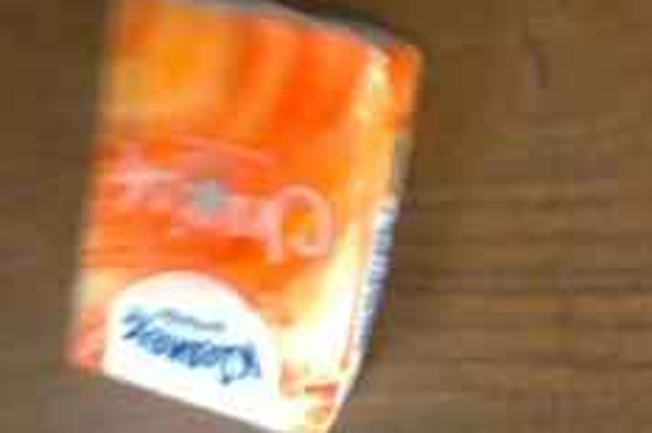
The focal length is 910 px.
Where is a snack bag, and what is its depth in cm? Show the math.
Location: (258, 96)
Edges: (203, 405), (271, 6)
Apparent size = sqrt((271 - 203)**2 + (405 - 6)**2) = 405 px
Physical size ~ 7.4 cm
Distance from the camera = focal length * physical size / apparent size = 910 * 7.4 / 405 = 16.6 cm
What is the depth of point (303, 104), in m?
0.154
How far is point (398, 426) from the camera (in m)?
0.185
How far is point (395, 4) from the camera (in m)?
0.170
